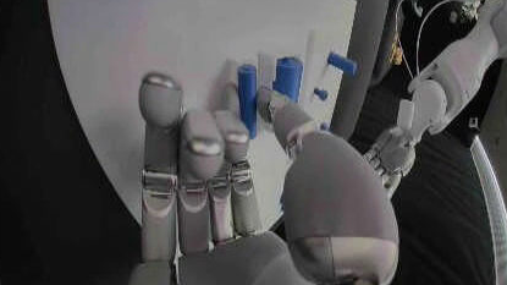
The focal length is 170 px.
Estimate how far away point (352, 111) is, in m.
0.530
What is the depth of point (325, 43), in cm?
20.8
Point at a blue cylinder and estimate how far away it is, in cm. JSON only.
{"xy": [288, 71], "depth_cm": 13.6}
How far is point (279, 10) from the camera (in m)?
0.135
